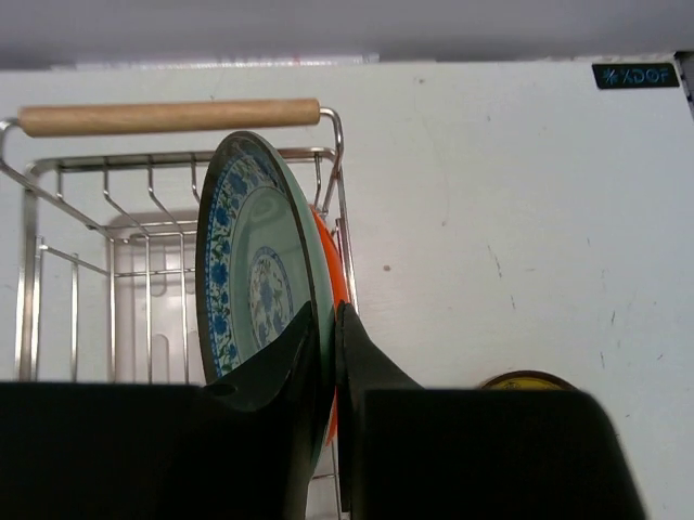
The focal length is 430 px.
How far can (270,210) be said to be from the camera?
181 millimetres

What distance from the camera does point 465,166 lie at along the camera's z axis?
0.428 m

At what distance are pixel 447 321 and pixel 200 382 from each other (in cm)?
22.1

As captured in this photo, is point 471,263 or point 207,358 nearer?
point 207,358

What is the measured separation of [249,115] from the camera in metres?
0.214

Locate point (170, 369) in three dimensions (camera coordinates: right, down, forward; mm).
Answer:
(-141, 83, 338)

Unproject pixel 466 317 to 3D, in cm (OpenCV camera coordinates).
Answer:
(11.1, 4.8, 39.5)

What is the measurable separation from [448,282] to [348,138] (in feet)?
0.557

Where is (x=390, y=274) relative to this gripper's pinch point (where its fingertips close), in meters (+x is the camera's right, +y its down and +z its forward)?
(0.046, -0.009, 0.244)

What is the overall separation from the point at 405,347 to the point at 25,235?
287mm

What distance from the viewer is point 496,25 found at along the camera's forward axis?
1.404 feet

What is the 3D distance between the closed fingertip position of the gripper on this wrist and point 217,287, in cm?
11.0

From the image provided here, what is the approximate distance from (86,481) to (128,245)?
0.363m

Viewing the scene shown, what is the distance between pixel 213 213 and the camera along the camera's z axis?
0.735 ft

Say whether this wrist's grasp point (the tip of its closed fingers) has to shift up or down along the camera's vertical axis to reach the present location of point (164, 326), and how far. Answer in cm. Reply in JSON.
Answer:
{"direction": "down", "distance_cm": 3.2}

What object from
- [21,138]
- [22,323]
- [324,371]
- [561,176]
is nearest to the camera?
[324,371]

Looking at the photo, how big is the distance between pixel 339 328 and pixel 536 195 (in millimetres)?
381

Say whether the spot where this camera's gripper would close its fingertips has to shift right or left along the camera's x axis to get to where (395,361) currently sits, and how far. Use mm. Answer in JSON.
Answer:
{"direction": "right", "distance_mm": 49}

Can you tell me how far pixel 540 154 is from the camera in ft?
1.457

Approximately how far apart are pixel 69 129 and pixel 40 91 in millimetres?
252

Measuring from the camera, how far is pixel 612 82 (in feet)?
1.567

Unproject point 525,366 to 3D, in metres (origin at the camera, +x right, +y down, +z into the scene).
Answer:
(0.166, 0.093, 0.393)

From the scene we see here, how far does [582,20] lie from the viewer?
436 mm

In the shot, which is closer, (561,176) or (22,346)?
(22,346)

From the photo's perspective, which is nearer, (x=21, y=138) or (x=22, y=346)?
(x=22, y=346)

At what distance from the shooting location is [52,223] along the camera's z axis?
35.9cm

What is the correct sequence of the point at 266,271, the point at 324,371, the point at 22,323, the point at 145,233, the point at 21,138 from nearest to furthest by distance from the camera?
the point at 324,371
the point at 266,271
the point at 22,323
the point at 145,233
the point at 21,138
